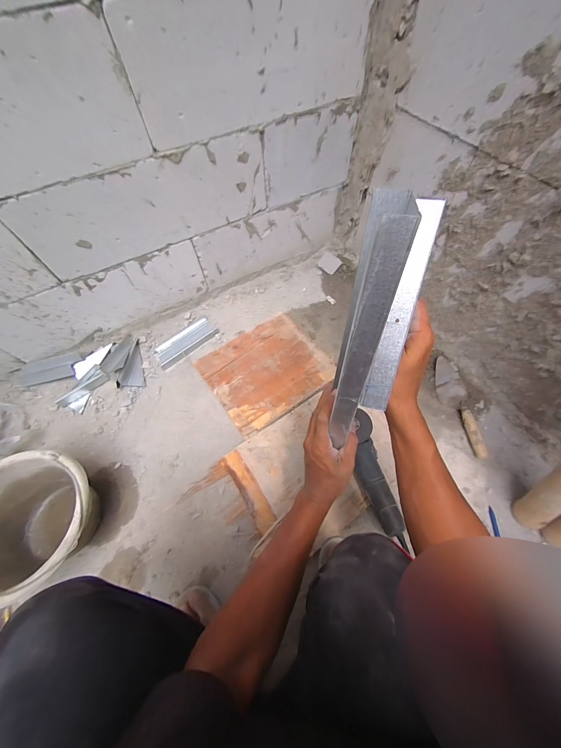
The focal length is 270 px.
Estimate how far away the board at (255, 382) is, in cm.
81.7
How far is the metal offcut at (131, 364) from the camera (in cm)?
83.1
